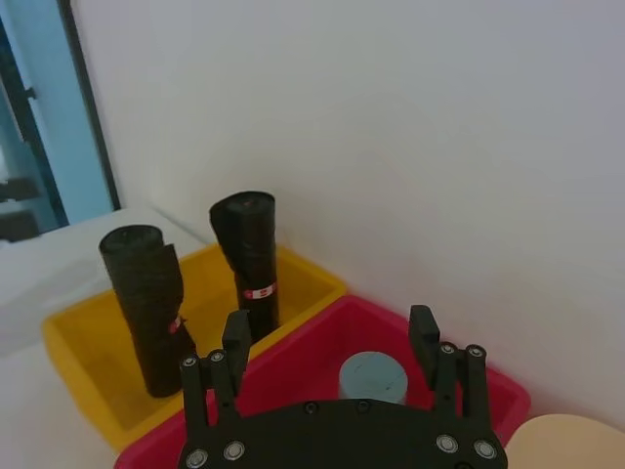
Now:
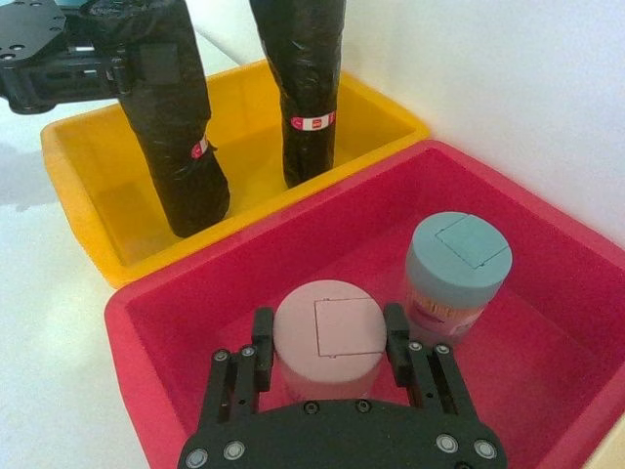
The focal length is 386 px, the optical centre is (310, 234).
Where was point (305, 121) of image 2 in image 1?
[254, 292]
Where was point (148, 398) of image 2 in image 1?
out of view
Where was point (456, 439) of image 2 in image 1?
on the gripper
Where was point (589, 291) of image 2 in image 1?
hidden
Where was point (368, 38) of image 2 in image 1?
[294, 224]
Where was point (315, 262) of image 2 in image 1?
[273, 403]
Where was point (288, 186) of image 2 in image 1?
hidden
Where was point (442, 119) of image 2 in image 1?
[355, 278]
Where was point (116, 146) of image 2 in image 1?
[99, 325]
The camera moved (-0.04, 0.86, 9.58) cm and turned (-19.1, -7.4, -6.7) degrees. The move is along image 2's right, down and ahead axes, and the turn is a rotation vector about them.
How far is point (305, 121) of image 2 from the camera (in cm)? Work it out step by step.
In image 1: (254, 292)
Lens distortion: small
Corrected for the turn = (254, 292) rotated by (19.1, 7.4, 6.7) degrees = (306, 158)
Disparity in y = 158 - 121 = 37 px
Pixels from centre = 158 - 234 = -76 px
Depth = (focal length · move down - pixels from centre · move ahead) / disparity = (386 · 0.86 - (-76) · 9.58) / 37 = (331.96 - (-728.08)) / 37 = 1060.04 / 37 = 28.6 cm
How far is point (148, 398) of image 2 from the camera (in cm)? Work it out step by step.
In image 1: out of view, so can't triangulate
Depth by eye ≈ 15.6 cm
